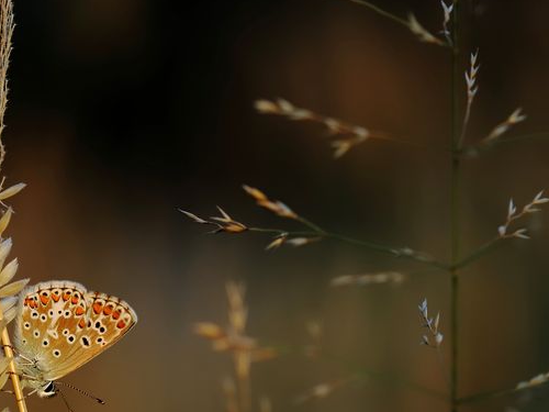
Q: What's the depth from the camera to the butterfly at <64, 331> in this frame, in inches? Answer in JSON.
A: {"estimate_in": 6.3}
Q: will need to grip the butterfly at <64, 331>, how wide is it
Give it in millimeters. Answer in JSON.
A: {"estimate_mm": 14}
